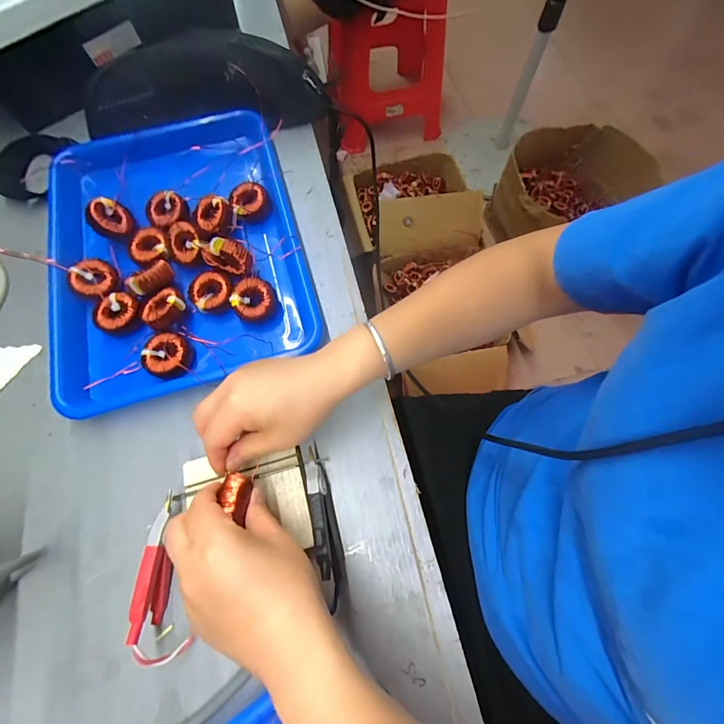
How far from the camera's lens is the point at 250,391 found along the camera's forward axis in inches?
9.78

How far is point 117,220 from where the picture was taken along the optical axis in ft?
1.298

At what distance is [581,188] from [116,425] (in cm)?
138.6

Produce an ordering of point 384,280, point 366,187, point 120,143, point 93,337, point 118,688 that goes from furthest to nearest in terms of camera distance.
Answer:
point 366,187
point 384,280
point 120,143
point 93,337
point 118,688

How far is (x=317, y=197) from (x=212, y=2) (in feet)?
1.136

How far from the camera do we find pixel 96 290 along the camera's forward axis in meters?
0.364

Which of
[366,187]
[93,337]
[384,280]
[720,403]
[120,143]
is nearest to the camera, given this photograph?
[720,403]

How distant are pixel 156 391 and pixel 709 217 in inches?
15.73

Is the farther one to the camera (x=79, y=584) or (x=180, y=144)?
(x=180, y=144)

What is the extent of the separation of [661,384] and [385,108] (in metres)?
1.353

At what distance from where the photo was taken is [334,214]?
1.361ft

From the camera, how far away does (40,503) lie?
0.321 m

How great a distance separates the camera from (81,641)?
28.7cm

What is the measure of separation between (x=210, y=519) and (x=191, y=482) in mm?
104

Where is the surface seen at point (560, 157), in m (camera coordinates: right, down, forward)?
(0.577, -0.595, 1.066)

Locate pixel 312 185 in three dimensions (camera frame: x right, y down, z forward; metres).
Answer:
(-0.059, -0.211, 0.438)

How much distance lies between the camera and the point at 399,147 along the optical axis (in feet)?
4.501

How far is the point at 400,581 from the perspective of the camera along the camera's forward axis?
0.298 metres

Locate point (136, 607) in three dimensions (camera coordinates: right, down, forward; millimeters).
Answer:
(-162, 176, 263)

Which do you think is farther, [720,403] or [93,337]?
[93,337]

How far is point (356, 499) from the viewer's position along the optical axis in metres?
0.319

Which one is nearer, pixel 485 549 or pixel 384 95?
pixel 485 549

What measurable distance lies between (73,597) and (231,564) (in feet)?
0.665
